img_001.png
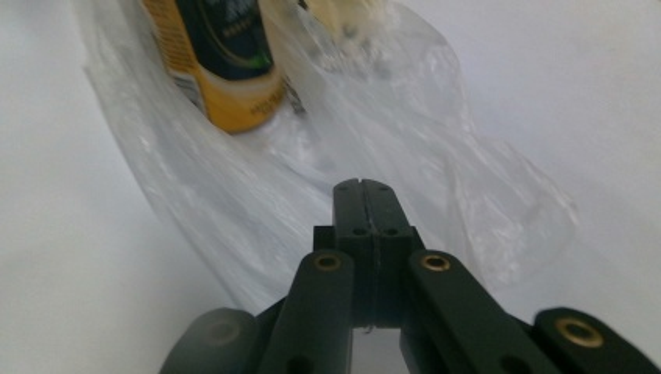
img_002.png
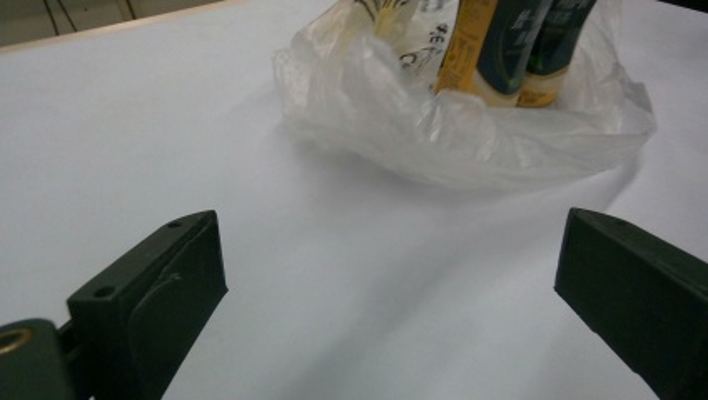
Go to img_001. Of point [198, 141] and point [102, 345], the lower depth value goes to point [102, 345].
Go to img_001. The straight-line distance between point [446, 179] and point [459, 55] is 99 mm.
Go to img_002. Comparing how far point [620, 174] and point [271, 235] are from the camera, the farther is point [620, 174].
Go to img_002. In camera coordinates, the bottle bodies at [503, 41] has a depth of 214 mm.
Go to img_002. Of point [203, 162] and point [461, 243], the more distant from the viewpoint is point [203, 162].
